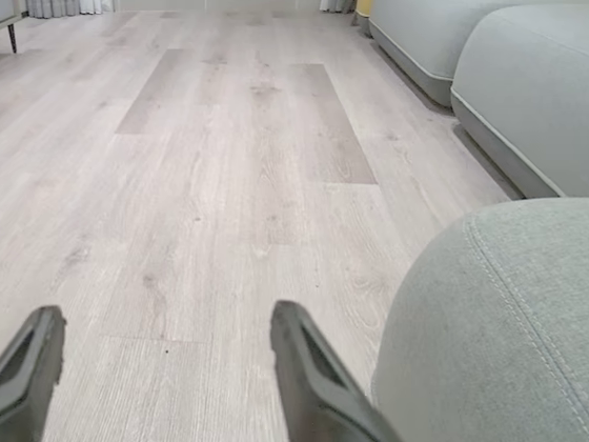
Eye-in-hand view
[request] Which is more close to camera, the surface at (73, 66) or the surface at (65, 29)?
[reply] The surface at (73, 66)
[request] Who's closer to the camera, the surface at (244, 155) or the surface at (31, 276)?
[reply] The surface at (31, 276)
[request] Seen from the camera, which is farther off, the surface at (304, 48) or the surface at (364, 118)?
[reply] The surface at (304, 48)
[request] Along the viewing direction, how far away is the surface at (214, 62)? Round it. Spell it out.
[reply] Two hundred forty-six centimetres
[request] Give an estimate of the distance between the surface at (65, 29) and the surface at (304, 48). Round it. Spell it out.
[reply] One hundred fifty-six centimetres
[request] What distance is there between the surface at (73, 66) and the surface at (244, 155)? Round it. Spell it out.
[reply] One hundred thirty-five centimetres
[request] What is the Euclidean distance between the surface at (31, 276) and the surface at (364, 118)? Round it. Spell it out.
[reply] One hundred twenty-five centimetres
